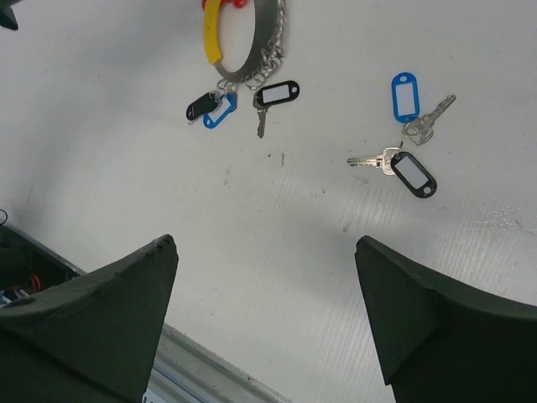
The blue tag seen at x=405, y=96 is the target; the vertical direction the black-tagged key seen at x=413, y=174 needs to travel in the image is up.
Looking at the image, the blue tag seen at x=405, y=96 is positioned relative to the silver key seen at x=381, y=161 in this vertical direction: up.
